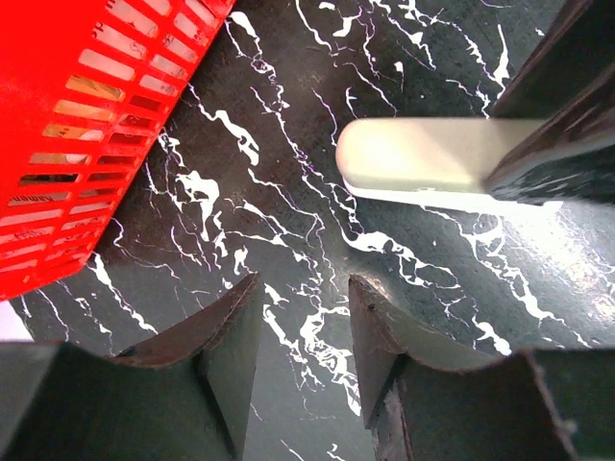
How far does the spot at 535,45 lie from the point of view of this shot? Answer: Looks like 233 mm.
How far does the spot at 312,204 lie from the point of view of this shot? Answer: Looks like 280 mm.
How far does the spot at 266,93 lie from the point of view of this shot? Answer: Looks like 280 mm.
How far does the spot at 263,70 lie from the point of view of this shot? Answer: Looks like 279 mm.
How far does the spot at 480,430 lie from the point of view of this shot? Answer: Looks like 47 mm.
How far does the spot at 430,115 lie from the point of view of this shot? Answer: Looks like 253 mm.
